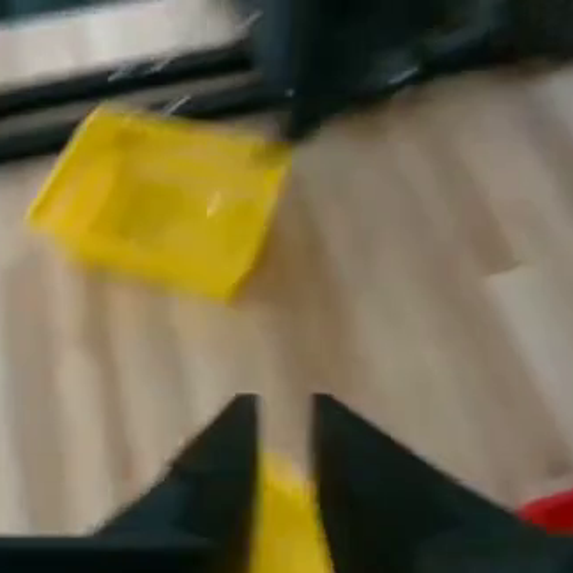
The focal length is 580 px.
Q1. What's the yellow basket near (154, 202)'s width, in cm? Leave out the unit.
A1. 15.3

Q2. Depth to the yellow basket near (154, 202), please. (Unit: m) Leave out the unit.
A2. 0.427

